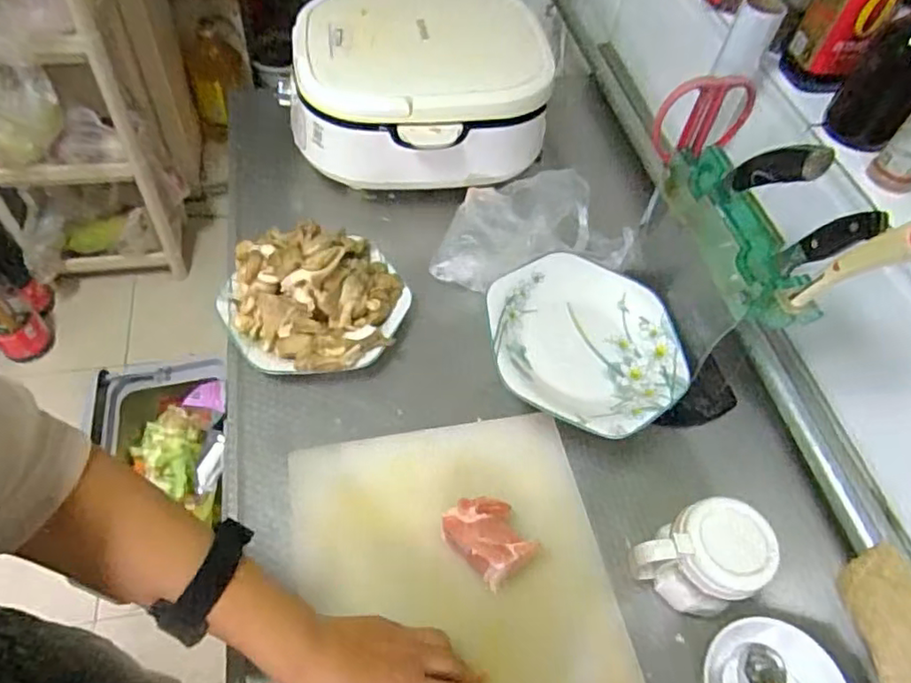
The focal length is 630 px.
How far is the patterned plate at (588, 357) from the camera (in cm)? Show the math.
Edge pixels: (491, 345), (683, 347)
True span ≈ 19.2 cm
Apparent span = sqrt((683 - 491)^2 + (347 - 345)^2) = 192 px
Depth = focal length * true span / apparent span = 630 * 19.2 / 192 = 63.0 cm
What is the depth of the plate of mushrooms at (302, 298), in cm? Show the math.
Edge pixels: (217, 299), (412, 299)
True span ≈ 21.3 cm
Apparent span = 412 - 217 = 195 px
Depth = focal length * true span / apparent span = 630 * 21.3 / 195 = 68.8 cm
